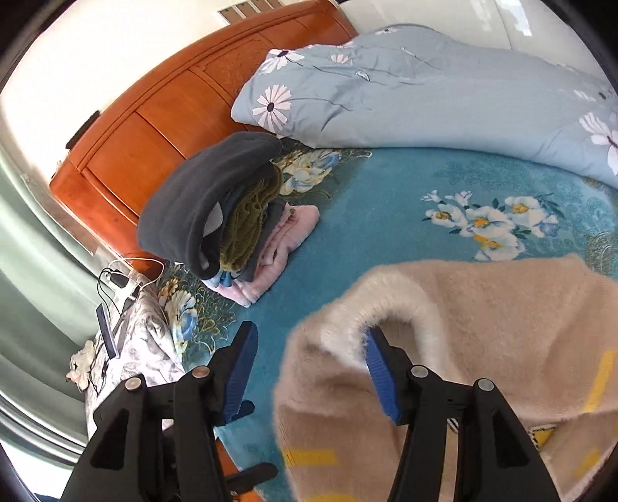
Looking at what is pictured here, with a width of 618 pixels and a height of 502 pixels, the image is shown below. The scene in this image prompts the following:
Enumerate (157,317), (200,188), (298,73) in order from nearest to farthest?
(200,188) < (157,317) < (298,73)

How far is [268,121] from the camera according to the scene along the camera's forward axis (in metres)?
0.641

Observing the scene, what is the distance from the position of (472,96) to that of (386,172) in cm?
32.9

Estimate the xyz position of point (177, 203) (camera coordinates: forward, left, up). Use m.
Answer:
(0.269, 0.170, 0.081)

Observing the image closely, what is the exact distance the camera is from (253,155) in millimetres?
265

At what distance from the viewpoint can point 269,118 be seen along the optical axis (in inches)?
24.83

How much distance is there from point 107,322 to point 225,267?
1.514ft

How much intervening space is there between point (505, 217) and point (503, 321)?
6.69 inches

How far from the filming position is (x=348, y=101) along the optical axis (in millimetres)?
582

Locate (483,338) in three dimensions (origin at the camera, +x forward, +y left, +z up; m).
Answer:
(0.188, -0.185, -0.076)

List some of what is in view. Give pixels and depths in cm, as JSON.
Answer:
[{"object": "wooden headboard", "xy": [174, 97], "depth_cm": 59.9}, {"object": "light blue floral duvet", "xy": [425, 89], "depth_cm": 46.5}]

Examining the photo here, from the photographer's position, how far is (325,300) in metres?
0.352

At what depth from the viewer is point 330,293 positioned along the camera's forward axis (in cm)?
35.5

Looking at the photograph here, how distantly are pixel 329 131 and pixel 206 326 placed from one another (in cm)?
58.9

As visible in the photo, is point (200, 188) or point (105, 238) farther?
point (105, 238)

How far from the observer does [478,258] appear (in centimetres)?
25.4

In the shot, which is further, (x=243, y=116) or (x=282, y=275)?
(x=243, y=116)

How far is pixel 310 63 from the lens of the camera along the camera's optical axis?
1.923 feet
